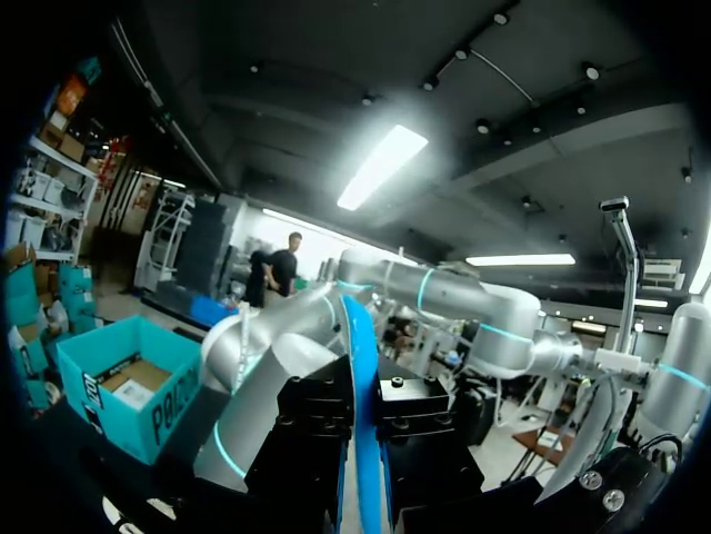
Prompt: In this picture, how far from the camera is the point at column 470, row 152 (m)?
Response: about 2.35 m

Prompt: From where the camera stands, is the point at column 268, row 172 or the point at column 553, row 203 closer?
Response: the point at column 553, row 203

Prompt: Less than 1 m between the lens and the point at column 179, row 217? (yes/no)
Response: no

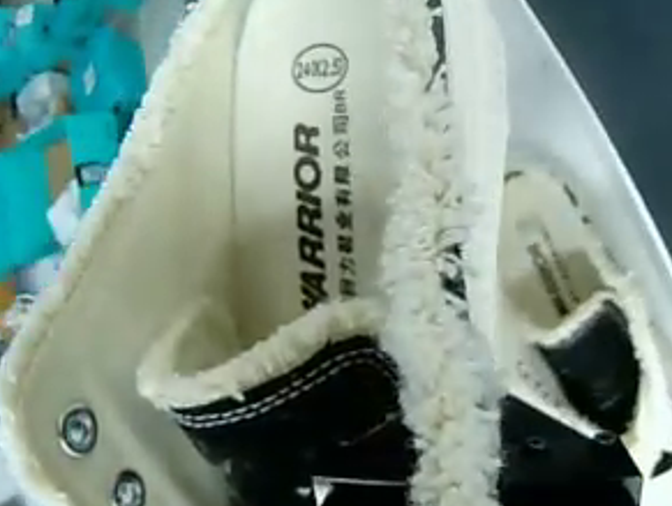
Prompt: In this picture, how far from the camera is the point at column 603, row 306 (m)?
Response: about 0.22 m

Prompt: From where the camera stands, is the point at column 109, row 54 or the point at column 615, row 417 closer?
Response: the point at column 615, row 417

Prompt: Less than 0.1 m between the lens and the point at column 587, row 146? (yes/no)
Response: no

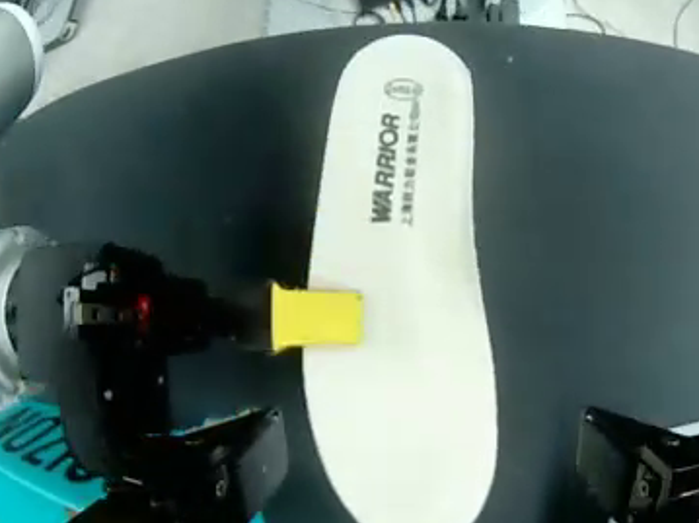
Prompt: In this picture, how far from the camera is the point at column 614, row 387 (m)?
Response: about 0.31 m

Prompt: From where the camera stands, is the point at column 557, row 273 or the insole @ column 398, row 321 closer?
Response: the insole @ column 398, row 321

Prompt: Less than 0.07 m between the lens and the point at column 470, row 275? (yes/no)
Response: no

